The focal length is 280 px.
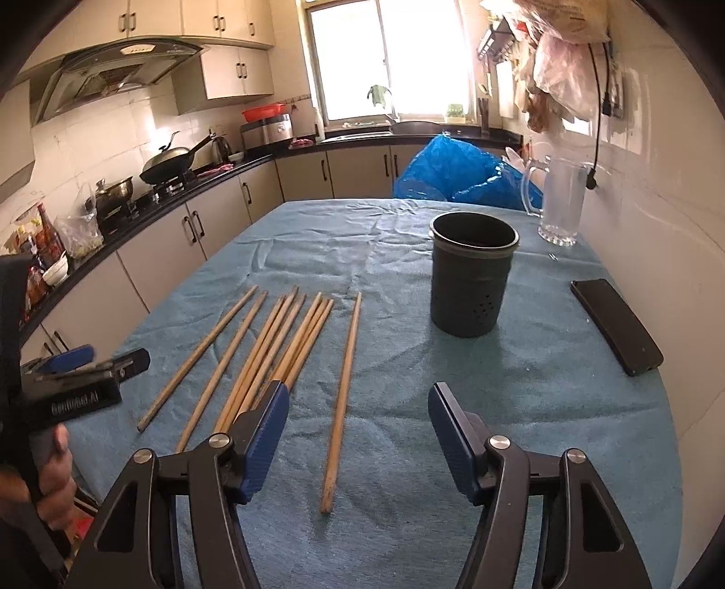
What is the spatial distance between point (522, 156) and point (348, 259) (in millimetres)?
1250

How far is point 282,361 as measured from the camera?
0.253 m

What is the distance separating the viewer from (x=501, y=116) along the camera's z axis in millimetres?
1284

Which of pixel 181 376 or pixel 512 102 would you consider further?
pixel 512 102

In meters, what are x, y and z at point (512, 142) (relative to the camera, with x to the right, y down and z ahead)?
(0.797, -0.880, 1.059)

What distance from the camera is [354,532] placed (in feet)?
0.453

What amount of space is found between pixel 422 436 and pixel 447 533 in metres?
0.077

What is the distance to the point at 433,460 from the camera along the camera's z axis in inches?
6.79

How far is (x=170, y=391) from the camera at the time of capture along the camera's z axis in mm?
234

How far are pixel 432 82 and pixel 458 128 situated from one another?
0.414m

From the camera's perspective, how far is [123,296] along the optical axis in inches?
29.21

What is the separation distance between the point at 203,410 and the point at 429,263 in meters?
0.325

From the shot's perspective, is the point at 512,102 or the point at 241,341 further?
the point at 512,102

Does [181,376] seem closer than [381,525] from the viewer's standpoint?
No

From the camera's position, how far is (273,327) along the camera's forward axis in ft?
0.967

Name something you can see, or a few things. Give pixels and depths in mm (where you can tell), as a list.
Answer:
- counter (190, 227): 1018 mm
- glass pitcher (560, 204)
- blue tablecloth (521, 408): 191 mm
- dark perforated utensil holder (471, 272): 211 mm
- blue plastic bag (458, 172): 725 mm
- black phone (616, 326)

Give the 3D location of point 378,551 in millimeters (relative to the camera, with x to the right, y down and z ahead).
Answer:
(13, 147, 125)

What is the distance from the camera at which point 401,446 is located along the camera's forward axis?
7.30 inches
